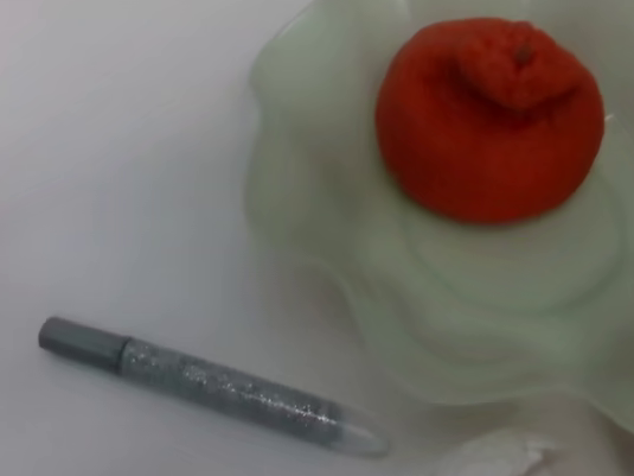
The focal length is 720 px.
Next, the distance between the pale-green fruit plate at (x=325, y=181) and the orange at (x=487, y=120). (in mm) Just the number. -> 66
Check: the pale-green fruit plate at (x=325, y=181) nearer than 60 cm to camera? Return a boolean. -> True
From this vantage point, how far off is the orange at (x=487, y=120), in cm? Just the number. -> 25.9
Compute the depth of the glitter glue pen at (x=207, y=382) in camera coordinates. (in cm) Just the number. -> 24.7
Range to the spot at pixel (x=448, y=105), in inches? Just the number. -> 10.3
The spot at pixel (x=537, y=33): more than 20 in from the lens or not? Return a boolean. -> False
